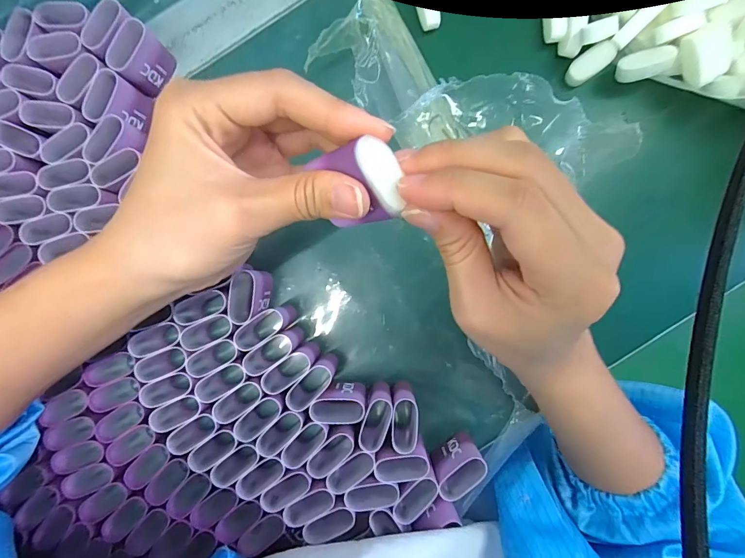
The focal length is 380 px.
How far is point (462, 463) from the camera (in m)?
0.248
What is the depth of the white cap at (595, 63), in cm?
26.9
